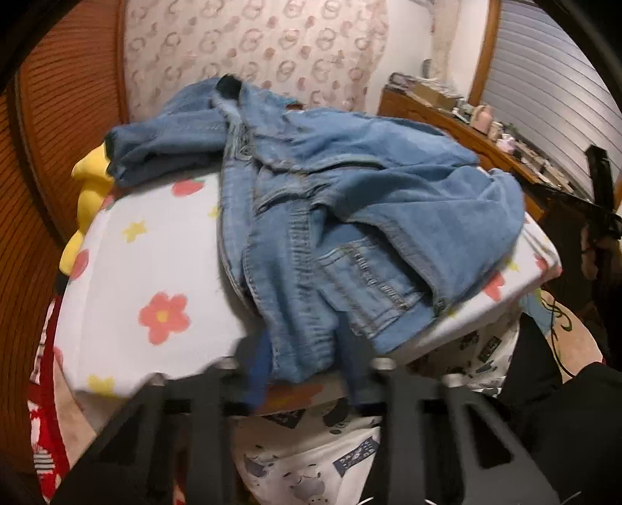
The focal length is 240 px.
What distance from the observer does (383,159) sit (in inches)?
10.45

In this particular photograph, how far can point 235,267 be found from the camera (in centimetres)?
13.4

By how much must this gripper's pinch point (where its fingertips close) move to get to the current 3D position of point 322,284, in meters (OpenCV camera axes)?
(0.010, -0.023, 0.002)

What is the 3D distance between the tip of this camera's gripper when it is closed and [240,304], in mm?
41

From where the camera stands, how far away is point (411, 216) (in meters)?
0.16

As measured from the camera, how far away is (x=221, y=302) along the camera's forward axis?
140 millimetres

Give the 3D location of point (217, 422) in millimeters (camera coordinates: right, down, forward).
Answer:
(-23, 42, 51)

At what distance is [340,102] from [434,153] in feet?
6.70

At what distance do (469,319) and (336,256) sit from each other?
0.409 feet

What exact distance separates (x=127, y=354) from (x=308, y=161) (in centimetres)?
23.3

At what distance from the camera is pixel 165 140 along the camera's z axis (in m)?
0.20

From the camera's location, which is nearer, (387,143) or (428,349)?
(428,349)

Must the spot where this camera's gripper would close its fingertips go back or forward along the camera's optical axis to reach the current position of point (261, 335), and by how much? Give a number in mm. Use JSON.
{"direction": "back", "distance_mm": 29}

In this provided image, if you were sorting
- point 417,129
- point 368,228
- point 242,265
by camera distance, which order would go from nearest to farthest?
point 242,265 < point 368,228 < point 417,129

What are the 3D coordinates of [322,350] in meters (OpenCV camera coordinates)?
(0.008, 0.040, 0.106)

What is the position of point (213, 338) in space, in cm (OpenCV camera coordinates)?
(-5.2, 4.2, 12.4)

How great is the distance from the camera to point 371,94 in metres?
1.86

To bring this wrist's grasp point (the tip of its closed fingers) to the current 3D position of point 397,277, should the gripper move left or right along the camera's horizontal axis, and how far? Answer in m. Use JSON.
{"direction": "right", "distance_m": 0.058}

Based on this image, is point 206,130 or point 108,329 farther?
point 206,130

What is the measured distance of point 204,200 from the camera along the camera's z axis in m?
0.20

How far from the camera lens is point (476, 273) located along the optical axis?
0.16 meters

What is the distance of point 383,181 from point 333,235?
2.47 inches

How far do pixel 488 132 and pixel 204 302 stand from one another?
204.3 cm

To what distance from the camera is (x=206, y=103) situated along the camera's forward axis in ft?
0.92

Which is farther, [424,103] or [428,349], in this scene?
[424,103]

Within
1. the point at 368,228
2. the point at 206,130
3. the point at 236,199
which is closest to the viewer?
the point at 368,228

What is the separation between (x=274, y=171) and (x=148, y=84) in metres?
2.13
